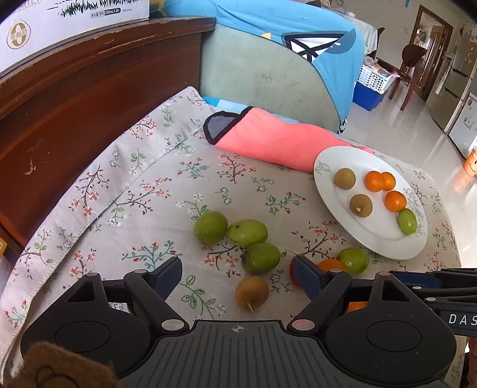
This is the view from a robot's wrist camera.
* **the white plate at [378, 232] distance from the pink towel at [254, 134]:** 21cm
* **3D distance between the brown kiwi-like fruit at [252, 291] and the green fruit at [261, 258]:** 3cm
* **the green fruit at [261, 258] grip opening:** 3cm
